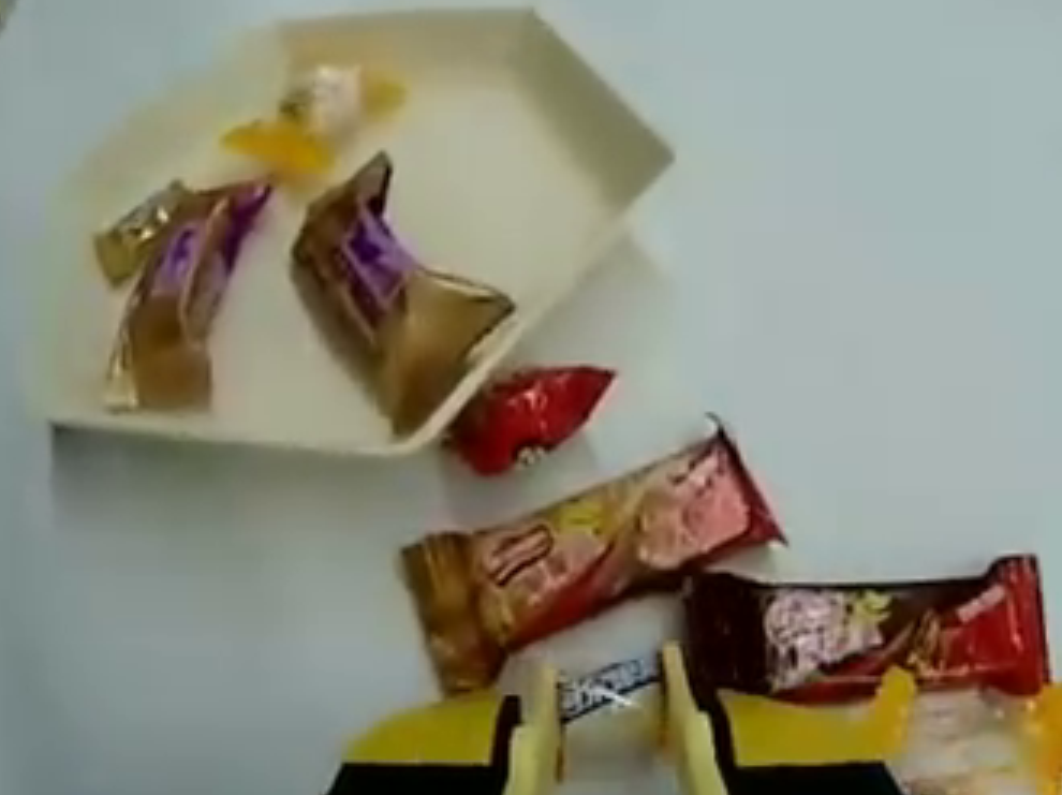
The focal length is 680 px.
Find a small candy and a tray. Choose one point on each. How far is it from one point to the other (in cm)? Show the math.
Small candy: at (497, 587), depth ≈ 13.9 cm
Tray: at (526, 162), depth ≈ 22.2 cm
Gap across the image ≈ 12.2 cm
Depth gap = 22.2 - 13.9 = 8.3 cm
Total distance = sqrt(gap across the image^2 + depth gap^2) = sqrt(12.2^2 + 8.3^2) = 14.8 cm
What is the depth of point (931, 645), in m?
0.135
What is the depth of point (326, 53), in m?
0.240
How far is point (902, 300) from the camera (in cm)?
20.8
